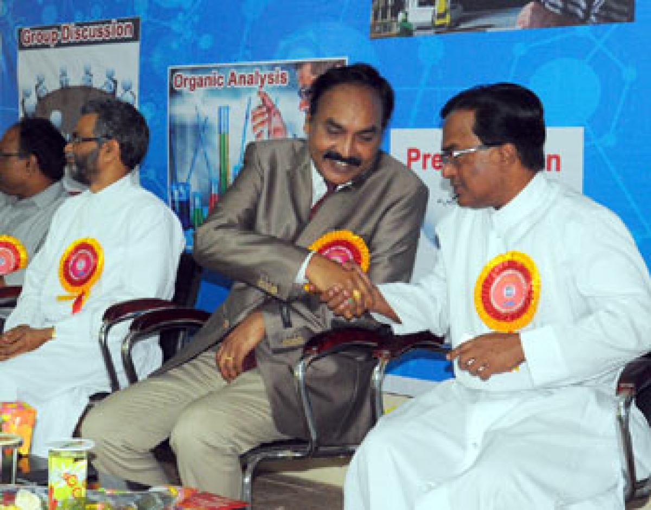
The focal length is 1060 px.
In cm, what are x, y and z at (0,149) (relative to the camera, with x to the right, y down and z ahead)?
(-158, -51, 514)

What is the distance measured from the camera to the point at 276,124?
4.83m

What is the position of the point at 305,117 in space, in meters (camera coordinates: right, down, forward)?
(-0.09, -0.61, 4.71)

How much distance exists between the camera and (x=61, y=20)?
18.8 ft

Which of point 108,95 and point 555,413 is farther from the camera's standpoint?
point 108,95

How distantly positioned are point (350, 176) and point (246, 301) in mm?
571

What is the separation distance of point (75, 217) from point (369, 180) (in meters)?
1.45

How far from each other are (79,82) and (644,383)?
3798mm

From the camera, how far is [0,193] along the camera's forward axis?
531cm

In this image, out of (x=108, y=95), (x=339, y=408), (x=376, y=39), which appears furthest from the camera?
(x=108, y=95)

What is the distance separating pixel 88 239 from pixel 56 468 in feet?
6.41

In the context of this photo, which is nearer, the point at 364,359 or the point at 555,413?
the point at 555,413

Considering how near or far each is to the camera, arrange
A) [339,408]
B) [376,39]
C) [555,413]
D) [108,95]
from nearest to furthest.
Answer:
[555,413] → [339,408] → [376,39] → [108,95]

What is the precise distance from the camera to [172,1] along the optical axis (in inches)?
204

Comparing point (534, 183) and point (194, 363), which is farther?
point (194, 363)

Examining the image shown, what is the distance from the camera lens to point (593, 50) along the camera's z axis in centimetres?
377

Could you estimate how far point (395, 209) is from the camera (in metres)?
3.62

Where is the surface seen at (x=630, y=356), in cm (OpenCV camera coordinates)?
(84, 28, 290)

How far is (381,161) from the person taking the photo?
370 centimetres

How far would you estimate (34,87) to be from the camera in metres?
5.88

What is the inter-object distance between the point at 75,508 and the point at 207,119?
2.91 m

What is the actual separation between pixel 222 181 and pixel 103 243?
3.00 ft

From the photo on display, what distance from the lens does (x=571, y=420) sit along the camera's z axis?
2904 millimetres
